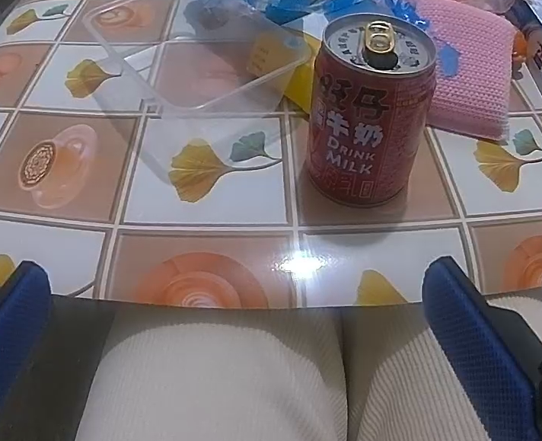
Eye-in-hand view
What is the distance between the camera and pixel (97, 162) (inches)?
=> 11.0 in or so.
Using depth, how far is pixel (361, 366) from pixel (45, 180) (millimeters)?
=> Straight line: 226 mm.
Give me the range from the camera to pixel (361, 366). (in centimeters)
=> 27.6 cm.
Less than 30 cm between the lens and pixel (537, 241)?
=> yes
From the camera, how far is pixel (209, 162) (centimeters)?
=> The depth is 28.6 cm.
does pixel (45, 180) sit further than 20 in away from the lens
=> no
